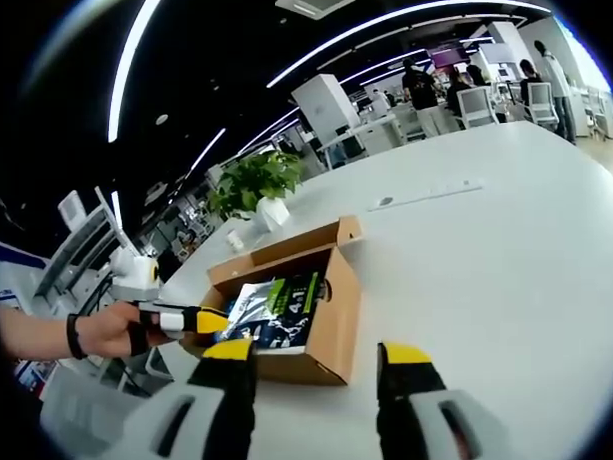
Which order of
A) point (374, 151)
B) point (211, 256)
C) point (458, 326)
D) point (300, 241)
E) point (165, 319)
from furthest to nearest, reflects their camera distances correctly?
point (374, 151)
point (211, 256)
point (300, 241)
point (165, 319)
point (458, 326)

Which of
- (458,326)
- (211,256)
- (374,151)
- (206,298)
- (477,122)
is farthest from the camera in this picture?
(374,151)

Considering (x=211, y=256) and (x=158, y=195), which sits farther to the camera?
(x=158, y=195)

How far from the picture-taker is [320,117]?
5.01m

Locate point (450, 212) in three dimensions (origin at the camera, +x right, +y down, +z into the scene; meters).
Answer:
(0.270, -0.037, 0.330)

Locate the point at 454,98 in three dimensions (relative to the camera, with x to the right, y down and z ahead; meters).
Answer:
(1.697, -1.598, 1.656)

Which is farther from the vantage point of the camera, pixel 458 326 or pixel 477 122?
pixel 477 122

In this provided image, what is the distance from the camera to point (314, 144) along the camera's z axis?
543.6cm

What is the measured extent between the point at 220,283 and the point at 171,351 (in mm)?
324

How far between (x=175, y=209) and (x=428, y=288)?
21.962 feet

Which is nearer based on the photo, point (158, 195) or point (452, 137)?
point (452, 137)

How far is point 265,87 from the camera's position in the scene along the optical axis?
3923mm

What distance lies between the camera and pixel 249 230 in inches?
41.00

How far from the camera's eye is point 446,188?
15.77 inches

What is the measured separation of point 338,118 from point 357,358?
5583 millimetres

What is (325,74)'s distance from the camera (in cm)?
455.3

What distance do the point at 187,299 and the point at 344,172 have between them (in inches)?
36.17

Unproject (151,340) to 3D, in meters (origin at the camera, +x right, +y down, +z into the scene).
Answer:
(-0.230, 0.155, 0.214)

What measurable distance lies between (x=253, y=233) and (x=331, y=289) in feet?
2.50

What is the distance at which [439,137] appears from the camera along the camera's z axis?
75.0 cm

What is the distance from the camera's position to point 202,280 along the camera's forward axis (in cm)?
80.0

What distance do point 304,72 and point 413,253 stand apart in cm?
562.0

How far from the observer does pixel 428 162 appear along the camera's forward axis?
1.894 feet
